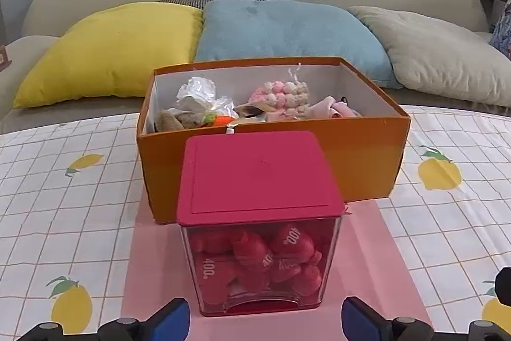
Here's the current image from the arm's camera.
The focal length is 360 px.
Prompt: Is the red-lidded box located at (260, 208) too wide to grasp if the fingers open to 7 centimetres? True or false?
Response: true

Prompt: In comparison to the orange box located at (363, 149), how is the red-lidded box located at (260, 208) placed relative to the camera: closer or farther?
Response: closer

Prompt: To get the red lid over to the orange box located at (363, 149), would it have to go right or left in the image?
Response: right

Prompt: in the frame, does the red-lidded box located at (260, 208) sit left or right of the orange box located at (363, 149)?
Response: left

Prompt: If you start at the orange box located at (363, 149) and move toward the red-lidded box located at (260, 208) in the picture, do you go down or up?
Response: down

